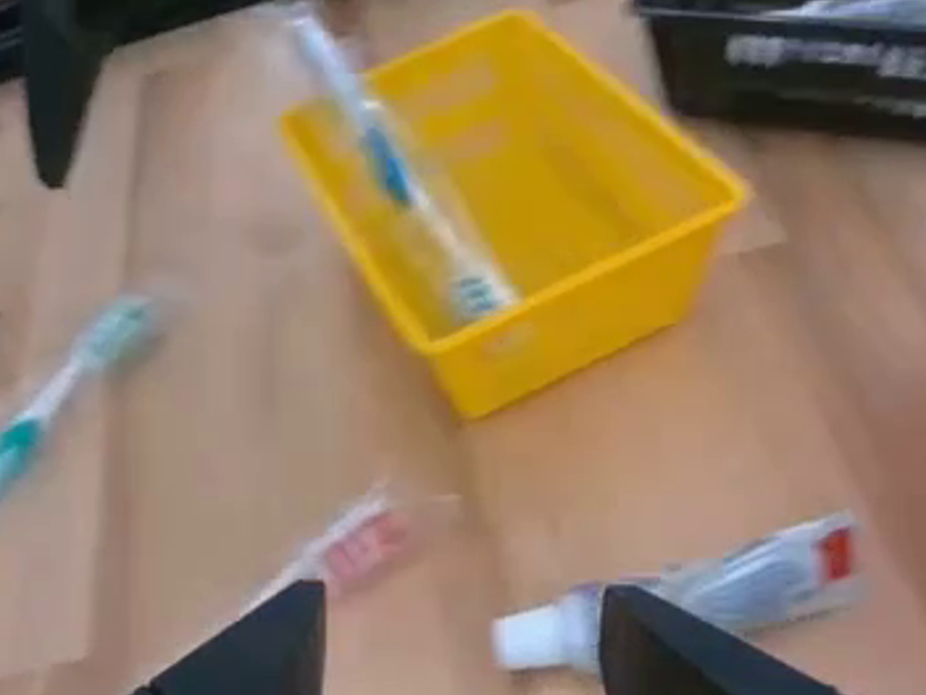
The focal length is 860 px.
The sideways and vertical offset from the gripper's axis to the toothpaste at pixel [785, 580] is 4 inches right and 2 inches down.
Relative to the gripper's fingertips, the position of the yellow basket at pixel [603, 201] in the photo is higher.
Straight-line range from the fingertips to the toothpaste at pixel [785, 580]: 6 inches.
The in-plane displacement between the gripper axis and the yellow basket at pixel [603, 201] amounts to 3 inches right and 1 inch up.
